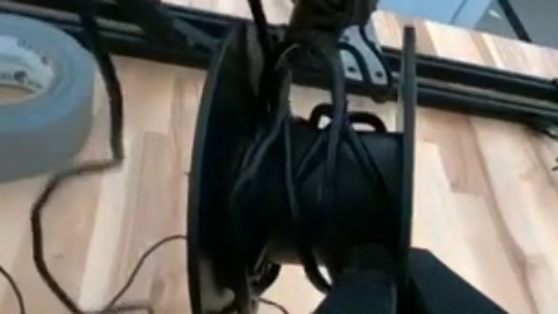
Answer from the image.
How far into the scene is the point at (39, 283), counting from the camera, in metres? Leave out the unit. 0.397
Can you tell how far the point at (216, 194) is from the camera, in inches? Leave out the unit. 4.6
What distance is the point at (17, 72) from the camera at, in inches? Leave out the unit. 19.6
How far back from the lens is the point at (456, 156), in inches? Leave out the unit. 23.2
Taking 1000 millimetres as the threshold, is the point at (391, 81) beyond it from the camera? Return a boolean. false
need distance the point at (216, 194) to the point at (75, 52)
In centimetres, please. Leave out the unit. 40.7
